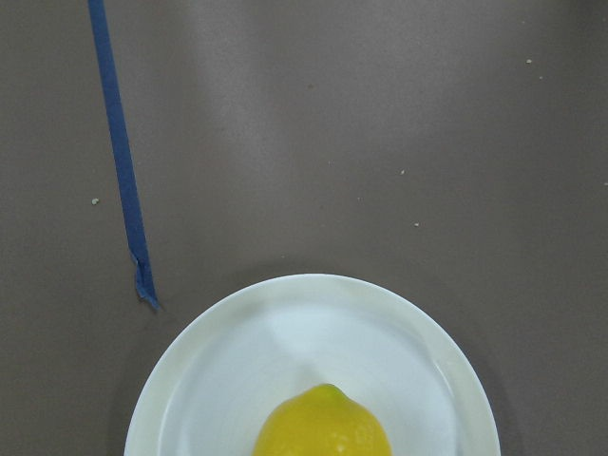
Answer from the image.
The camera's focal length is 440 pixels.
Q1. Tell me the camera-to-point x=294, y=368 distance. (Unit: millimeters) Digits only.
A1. 234

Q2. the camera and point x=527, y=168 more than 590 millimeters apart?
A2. no

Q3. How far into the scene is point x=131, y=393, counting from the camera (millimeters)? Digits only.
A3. 234

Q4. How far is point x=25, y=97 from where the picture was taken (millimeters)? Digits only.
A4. 263

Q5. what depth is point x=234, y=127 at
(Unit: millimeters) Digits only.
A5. 266

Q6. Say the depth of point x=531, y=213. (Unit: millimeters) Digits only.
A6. 264

